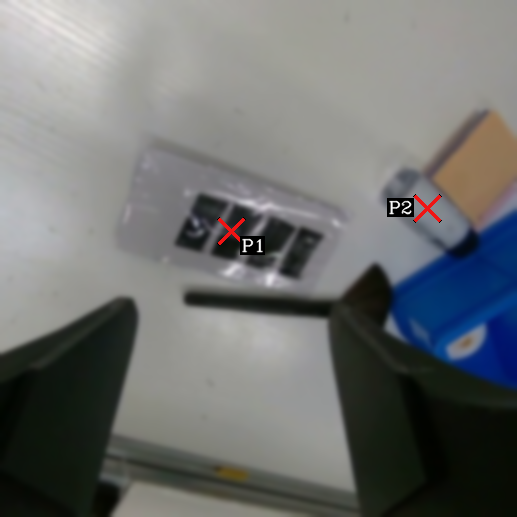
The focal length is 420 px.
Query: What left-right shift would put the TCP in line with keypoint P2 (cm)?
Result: Right by 14.3 cm
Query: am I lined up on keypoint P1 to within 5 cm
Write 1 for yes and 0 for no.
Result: 0
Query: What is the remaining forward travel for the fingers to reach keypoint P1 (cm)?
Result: Approx. 14.4 cm
